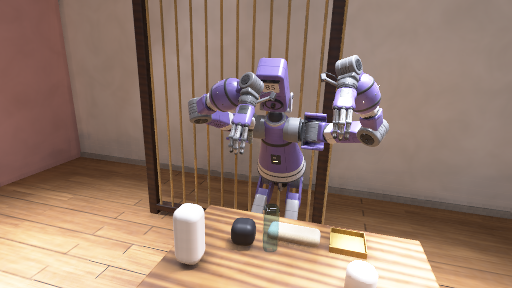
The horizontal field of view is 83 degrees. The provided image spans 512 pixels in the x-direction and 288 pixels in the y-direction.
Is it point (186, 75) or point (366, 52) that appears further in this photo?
point (186, 75)

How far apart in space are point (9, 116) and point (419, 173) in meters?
4.439

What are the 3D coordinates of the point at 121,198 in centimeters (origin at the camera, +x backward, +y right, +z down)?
(-299.9, -139.4, 56.5)

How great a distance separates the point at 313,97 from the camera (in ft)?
10.022

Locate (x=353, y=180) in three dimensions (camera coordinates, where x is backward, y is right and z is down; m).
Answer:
(-3.181, 1.072, 0.401)

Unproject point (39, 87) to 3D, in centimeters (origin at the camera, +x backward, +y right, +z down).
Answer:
(-347.1, -259.7, -67.8)

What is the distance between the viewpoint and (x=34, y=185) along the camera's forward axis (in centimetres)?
322.5

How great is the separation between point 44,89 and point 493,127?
4887 mm

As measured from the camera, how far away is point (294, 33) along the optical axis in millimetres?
2933

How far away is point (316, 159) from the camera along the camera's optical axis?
3.230 meters

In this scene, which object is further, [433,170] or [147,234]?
[433,170]

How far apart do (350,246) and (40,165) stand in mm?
3929

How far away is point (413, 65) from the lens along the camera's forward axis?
8.937 ft

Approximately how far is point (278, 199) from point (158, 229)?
1075 mm

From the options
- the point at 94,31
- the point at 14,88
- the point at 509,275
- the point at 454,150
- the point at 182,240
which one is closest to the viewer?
the point at 182,240

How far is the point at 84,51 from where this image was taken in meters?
3.673

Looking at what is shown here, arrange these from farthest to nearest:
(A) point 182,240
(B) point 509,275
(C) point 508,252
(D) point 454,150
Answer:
(D) point 454,150, (C) point 508,252, (B) point 509,275, (A) point 182,240

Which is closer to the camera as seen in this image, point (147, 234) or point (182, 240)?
point (182, 240)

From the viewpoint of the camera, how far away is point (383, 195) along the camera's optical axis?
3116 millimetres

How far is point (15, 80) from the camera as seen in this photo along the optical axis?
3205 mm

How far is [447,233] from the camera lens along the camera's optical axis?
2565 millimetres

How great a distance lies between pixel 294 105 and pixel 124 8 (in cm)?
227.6

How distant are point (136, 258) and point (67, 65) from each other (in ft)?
9.738
